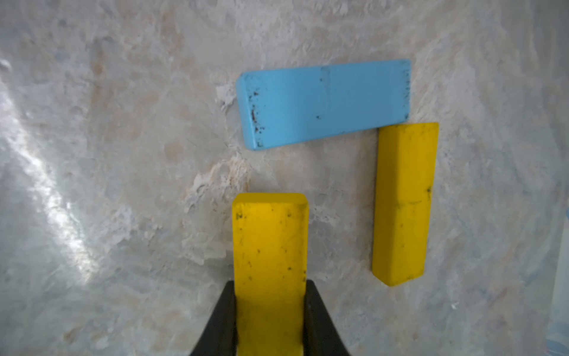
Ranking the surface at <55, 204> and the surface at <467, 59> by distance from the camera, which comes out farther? the surface at <467, 59>
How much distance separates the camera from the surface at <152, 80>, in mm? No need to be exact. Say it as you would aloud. seventy-nine millimetres
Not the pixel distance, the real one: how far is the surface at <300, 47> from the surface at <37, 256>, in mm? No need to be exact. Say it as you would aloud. one hundred thirty-six millimetres
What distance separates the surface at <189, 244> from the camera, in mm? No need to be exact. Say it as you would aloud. ninety-four millimetres
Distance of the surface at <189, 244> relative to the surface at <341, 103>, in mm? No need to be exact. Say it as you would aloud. ninety-four millimetres
